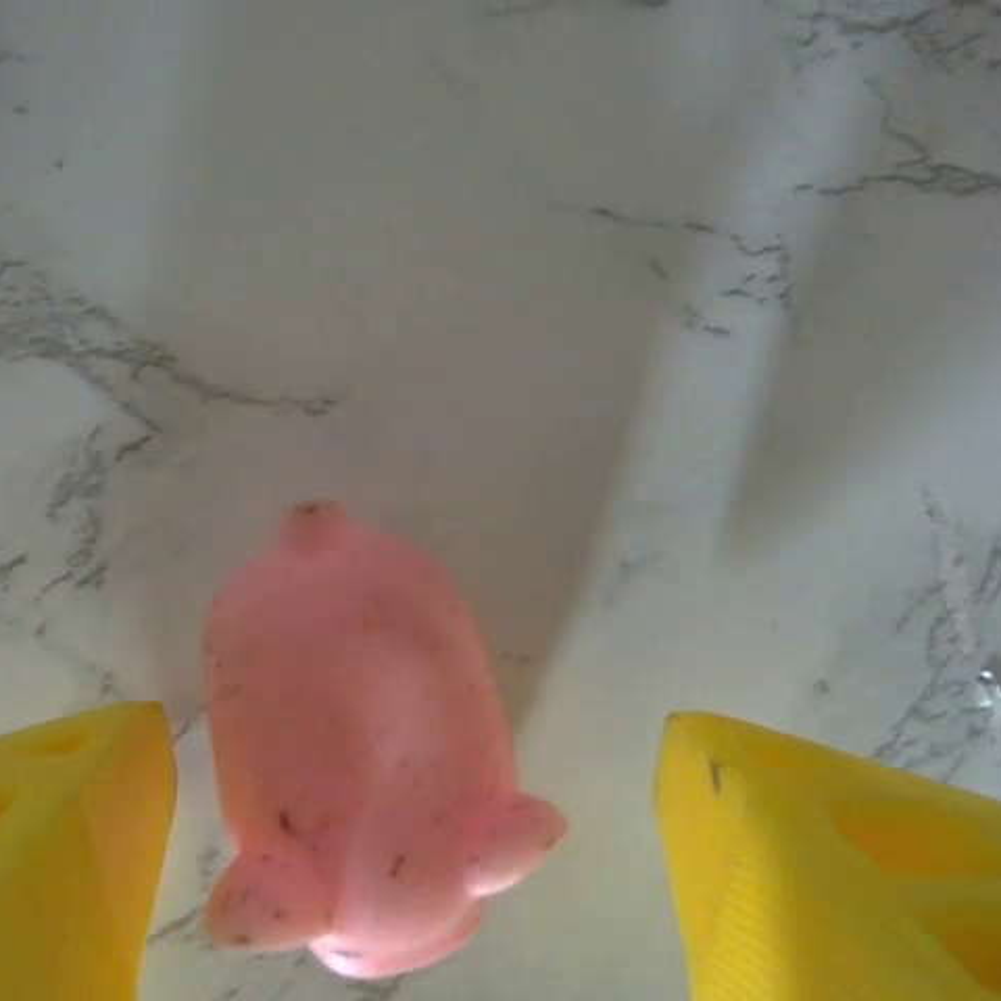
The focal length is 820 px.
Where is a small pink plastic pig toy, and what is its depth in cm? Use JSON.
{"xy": [378, 812], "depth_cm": 7.3}
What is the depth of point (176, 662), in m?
0.096
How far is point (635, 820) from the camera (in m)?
0.102
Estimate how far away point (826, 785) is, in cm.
7.2
